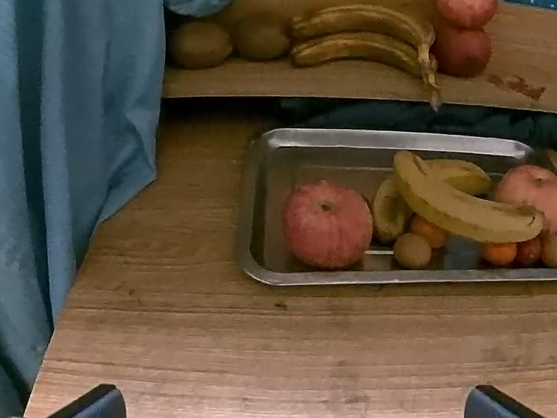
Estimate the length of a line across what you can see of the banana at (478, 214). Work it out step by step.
Physical size ≈ 11.4 cm
Endpoints: (394, 176), (530, 238)
Apparent size = sqrt((530 - 394)^2 + (238 - 176)^2) = 149 px
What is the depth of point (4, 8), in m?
0.266
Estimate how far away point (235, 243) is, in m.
0.420
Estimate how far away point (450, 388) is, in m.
0.321
